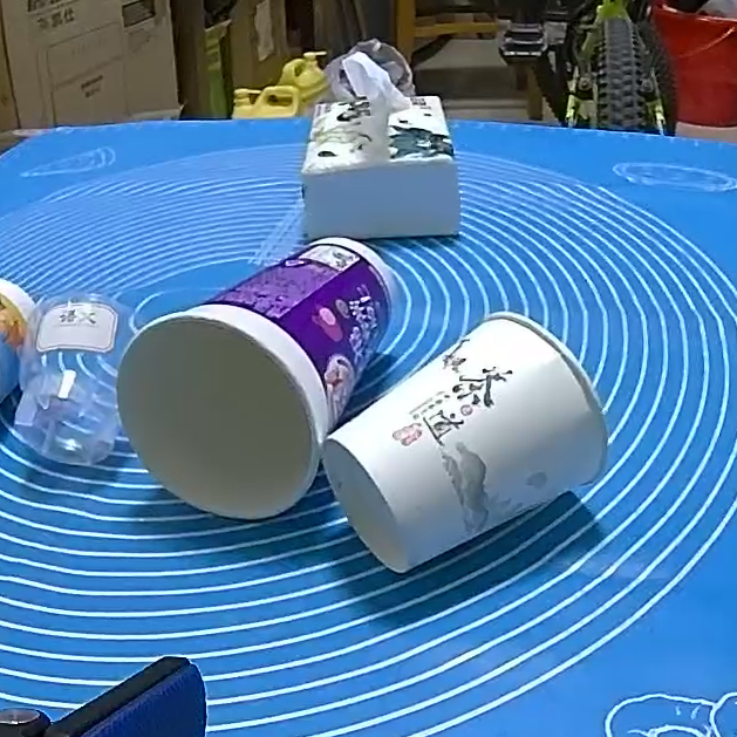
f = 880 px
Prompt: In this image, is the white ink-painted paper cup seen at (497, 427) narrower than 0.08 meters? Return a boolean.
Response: True

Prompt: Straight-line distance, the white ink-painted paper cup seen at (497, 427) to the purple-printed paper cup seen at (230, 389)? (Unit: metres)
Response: 0.090 meters.

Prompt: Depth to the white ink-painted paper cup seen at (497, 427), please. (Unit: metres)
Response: 0.273 meters.

